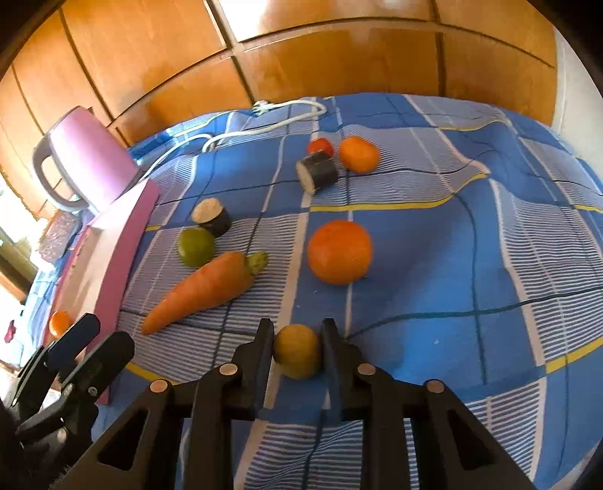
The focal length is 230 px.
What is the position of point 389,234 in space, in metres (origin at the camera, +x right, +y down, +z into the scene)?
(0.067, -0.020, 0.158)

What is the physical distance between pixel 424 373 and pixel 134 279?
260mm

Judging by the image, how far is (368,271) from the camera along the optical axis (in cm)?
14.4

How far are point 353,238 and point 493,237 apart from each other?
0.108 m

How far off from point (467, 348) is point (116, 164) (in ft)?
1.807

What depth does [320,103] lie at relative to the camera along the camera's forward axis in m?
0.325

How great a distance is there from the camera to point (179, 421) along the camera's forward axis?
0.061 m

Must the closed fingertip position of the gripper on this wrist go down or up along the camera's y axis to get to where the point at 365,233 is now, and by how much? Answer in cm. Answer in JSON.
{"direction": "up", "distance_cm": 5.3}

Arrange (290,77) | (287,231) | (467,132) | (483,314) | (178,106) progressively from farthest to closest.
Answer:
(178,106) > (290,77) > (467,132) > (287,231) > (483,314)

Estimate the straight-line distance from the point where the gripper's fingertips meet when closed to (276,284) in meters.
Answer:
0.038

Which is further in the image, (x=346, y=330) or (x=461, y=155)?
(x=461, y=155)

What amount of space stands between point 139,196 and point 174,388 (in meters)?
0.267

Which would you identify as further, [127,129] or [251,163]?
[127,129]

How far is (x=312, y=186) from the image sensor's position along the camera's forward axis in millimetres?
191

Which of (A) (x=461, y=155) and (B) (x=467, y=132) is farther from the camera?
(B) (x=467, y=132)

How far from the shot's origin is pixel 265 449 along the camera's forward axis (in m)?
0.091

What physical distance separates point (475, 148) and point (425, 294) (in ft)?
0.715

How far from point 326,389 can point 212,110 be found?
53.1 cm

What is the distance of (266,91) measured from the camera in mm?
367

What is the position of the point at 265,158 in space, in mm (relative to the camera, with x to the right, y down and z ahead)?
(-38, -126, 260)

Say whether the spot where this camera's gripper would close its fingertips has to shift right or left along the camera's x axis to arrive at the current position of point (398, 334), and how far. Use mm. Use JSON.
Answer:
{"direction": "right", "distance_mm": 54}

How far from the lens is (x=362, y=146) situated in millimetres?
188

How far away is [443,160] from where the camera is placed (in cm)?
19.2

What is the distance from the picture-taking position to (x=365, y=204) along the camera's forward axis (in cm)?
18.2

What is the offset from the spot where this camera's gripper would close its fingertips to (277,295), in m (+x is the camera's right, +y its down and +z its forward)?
(-0.013, -0.015, 0.021)

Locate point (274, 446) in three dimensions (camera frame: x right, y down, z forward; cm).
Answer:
(-1.1, 9.4, 9.1)

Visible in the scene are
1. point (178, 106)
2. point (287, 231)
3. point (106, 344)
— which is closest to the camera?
point (106, 344)
